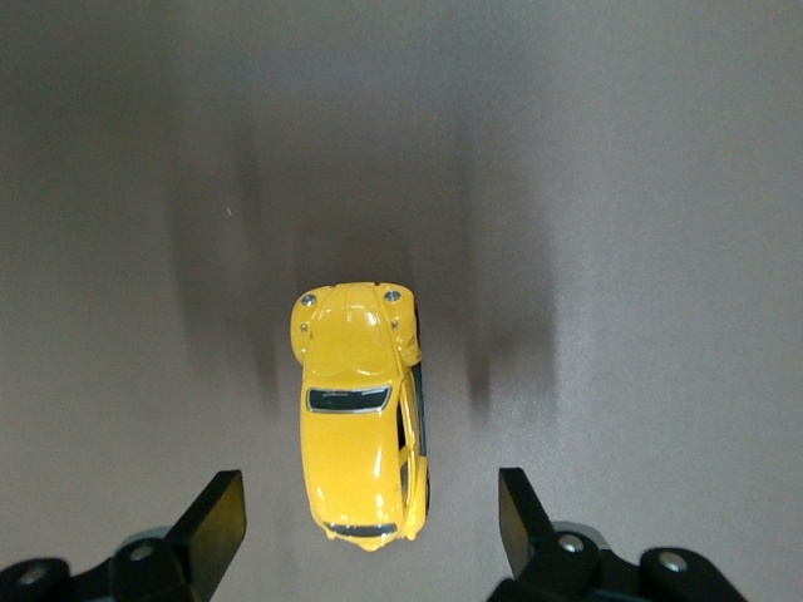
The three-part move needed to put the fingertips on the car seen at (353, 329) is 7mm left, 50mm up and 9mm forward.
